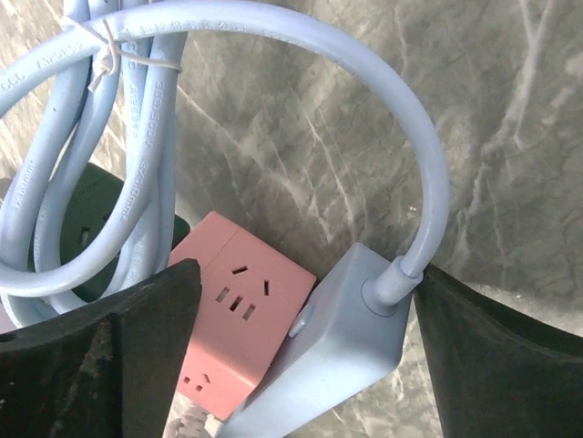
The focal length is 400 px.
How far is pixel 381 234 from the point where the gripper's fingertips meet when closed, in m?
0.032

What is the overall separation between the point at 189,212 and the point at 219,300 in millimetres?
87

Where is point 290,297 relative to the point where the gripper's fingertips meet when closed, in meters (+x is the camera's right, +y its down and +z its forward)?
(-0.006, 0.014, 0.016)

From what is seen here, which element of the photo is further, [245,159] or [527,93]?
[245,159]

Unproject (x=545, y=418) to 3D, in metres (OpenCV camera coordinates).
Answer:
(0.040, 0.032, 0.059)

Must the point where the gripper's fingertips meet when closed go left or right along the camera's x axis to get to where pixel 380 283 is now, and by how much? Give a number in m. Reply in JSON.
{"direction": "right", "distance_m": 0.023}

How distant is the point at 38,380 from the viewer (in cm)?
6.8

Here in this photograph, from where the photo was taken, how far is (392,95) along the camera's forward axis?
93 millimetres

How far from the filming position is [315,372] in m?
0.132

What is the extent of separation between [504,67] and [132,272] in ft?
0.424

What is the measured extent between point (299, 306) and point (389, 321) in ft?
0.159

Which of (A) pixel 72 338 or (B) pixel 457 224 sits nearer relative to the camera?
(A) pixel 72 338

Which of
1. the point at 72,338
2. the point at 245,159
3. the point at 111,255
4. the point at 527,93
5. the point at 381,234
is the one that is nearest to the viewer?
the point at 72,338

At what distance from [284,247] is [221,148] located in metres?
0.056

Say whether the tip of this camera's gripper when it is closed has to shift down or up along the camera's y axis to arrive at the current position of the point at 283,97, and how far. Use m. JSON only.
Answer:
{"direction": "up", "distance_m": 0.065}

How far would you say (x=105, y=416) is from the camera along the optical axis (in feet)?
0.288

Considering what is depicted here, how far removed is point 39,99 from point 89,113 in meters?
0.203

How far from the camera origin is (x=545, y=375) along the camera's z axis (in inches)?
2.29

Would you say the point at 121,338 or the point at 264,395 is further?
the point at 264,395

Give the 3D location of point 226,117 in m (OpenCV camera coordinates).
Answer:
(-0.028, -0.045, 0.177)

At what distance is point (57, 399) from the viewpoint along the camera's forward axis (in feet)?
0.240

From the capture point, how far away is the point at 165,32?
101 millimetres

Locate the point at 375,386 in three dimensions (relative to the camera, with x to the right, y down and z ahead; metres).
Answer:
(0.043, 0.086, 0.200)

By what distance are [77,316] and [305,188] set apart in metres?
0.098

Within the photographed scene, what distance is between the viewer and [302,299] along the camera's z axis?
0.166 meters

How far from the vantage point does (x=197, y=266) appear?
146 mm

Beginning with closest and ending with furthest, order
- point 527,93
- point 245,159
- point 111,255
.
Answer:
point 527,93 < point 111,255 < point 245,159
